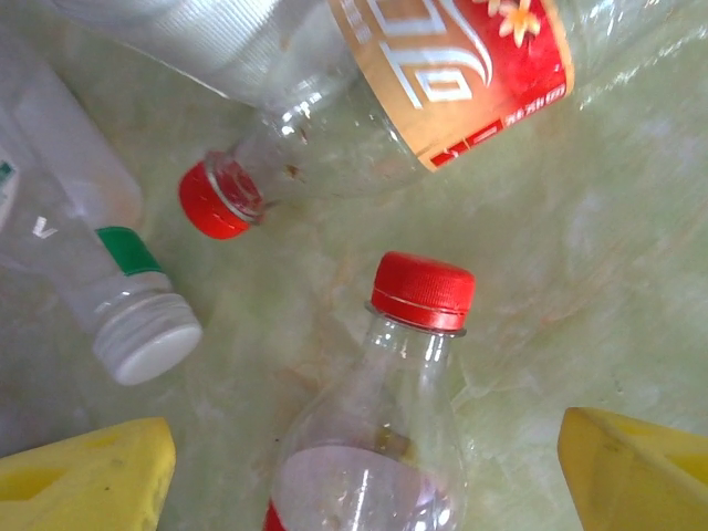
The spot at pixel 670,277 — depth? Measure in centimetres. 13.4 centimetres
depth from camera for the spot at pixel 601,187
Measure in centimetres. 14.1 centimetres
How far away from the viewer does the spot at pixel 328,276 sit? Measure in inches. 7.2 inches
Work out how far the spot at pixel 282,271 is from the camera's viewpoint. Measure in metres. 0.191 metres
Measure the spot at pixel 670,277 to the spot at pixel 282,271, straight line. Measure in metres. 0.143 metres
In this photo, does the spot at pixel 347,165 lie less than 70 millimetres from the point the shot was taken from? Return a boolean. False
